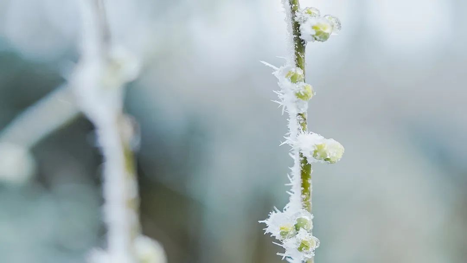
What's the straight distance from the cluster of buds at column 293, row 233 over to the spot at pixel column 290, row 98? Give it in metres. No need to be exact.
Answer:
0.03
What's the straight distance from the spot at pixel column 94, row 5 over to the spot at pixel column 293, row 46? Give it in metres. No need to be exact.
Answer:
0.04
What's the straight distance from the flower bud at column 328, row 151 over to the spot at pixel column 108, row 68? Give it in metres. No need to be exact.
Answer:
0.05
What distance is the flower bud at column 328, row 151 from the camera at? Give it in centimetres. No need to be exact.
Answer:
13
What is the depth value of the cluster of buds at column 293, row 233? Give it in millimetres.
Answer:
136
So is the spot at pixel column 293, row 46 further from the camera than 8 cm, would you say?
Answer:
Yes
